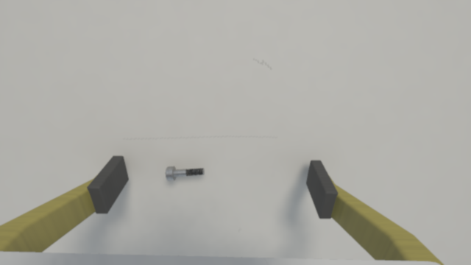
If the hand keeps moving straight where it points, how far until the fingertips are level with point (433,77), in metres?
0.006 metres
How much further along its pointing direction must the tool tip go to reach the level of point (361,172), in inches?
0.2 inches
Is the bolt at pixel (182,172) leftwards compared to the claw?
yes
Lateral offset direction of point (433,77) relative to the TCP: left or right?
right
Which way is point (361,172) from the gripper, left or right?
right
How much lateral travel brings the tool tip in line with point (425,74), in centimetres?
9.5 centimetres right
